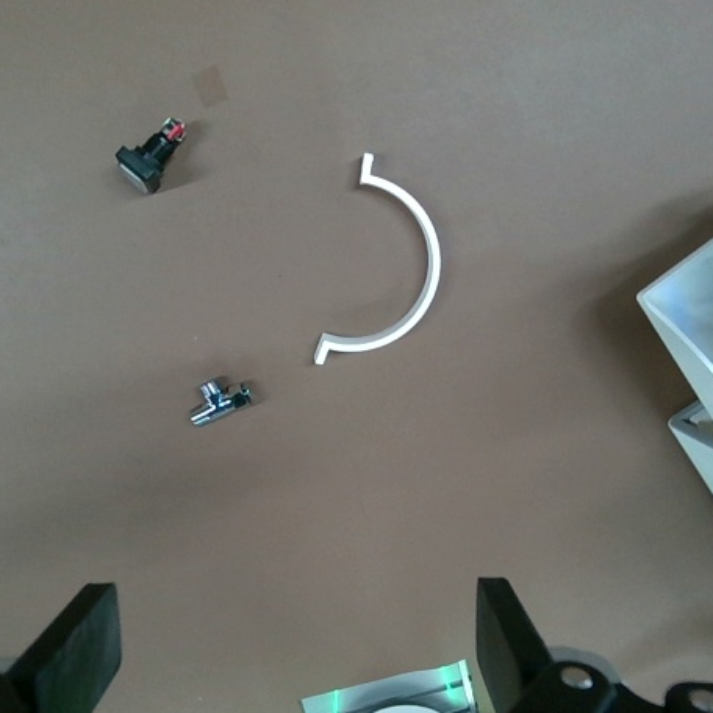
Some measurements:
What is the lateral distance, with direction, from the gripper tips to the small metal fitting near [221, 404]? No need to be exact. 10 cm to the left, more or less.
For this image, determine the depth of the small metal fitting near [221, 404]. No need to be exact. The camera is 58 cm from the small metal fitting near [221, 404].
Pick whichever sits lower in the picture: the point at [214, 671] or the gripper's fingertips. The point at [214, 671] is lower in the picture.
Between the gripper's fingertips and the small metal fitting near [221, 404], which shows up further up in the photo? The small metal fitting near [221, 404] is further up in the photo.
